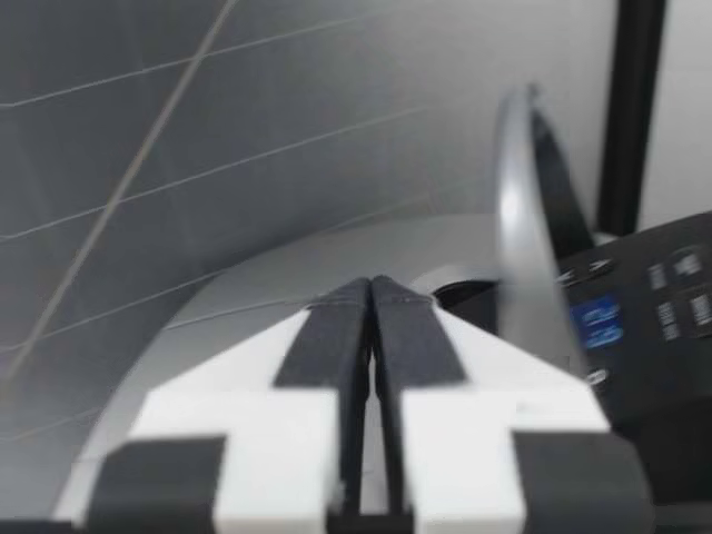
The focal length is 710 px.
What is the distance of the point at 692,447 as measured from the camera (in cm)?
18.7

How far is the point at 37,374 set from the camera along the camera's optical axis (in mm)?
330

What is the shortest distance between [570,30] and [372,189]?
0.132 meters

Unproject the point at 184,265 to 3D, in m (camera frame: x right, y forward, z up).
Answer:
(-0.091, 0.335, -0.001)

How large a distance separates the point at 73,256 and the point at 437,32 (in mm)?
193

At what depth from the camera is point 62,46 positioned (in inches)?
10.39

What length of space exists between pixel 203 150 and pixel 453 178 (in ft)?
0.448

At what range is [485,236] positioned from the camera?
30.8 cm

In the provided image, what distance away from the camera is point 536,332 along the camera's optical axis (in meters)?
0.160

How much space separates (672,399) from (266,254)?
7.54 inches

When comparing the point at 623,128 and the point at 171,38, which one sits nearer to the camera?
the point at 171,38

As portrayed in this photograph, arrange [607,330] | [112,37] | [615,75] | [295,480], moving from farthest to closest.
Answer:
[615,75]
[112,37]
[607,330]
[295,480]

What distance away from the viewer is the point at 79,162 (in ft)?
0.946

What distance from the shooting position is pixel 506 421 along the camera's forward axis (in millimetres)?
63

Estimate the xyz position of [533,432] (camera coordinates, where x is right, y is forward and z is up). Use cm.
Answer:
(1.3, 6.1, -1.5)

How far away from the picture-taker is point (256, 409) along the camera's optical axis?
65 mm

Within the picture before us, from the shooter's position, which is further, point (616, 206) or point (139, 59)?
point (616, 206)

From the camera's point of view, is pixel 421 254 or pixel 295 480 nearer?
pixel 295 480

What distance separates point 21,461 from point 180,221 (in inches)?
5.77

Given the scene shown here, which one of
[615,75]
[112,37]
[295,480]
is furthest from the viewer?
[615,75]

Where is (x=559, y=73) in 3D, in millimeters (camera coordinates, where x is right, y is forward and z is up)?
(96, 377, 101)

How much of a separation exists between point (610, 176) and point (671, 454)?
0.812 feet

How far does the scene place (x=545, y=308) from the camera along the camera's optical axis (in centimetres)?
15.7
